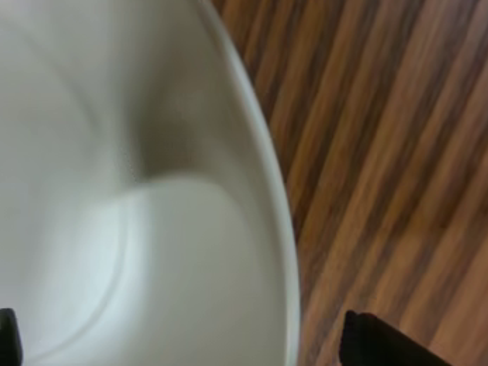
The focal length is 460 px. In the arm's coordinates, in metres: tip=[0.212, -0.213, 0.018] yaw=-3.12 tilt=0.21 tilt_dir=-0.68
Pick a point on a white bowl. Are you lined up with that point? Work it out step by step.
White bowl: pixel (10, 144)
Spot straight below the gripper: (208, 269)
Gap right in the picture ≈ -0.053 m
Gap up in the picture ≈ 0.031 m
Picture right, in the arm's axes = (cos(yaw), sin(yaw)) = (cos(-3.12), sin(-3.12)) = (-1.000, -0.022)
Picture up, in the arm's axes = (-sin(yaw), cos(yaw)) = (0.022, -1.000)
Move = gap right · picture right + gap up · picture up = -0.053 · (-1.000, -0.022) + 0.031 · (0.022, -1.000) = (0.054, -0.030) m
New position = tip + move = (0.212, -0.213) + (0.054, -0.030) = (0.266, -0.243) m
Length of the move = √(0.054² + (-0.030)²) = 0.062 m
Lined up (within 0.02 m)? 0.062 ≥ 0.02, so no
